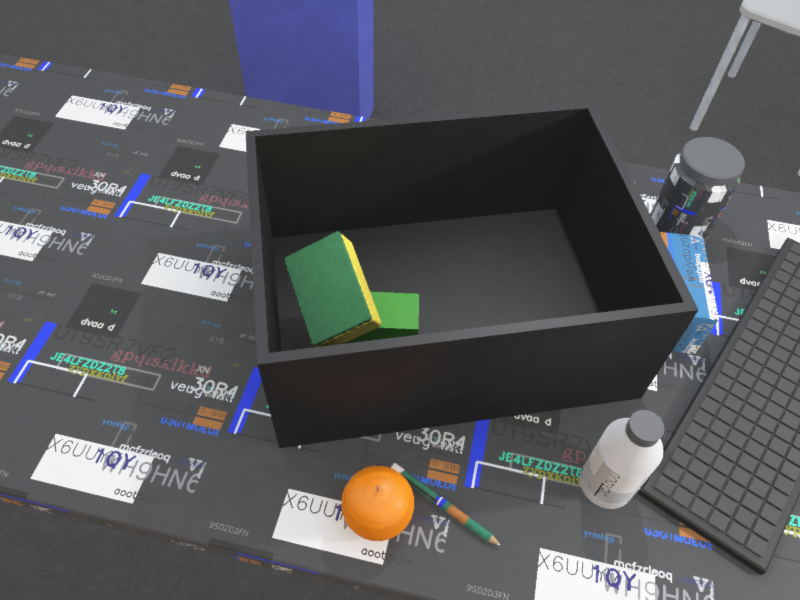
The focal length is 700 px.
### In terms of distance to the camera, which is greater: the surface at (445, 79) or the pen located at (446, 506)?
surface at (445, 79)

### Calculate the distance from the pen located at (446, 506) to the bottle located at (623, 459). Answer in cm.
17.7

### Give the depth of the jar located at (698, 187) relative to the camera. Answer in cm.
80.9

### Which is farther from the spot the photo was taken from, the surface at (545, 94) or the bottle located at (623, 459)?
surface at (545, 94)

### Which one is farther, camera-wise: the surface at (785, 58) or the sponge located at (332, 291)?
surface at (785, 58)

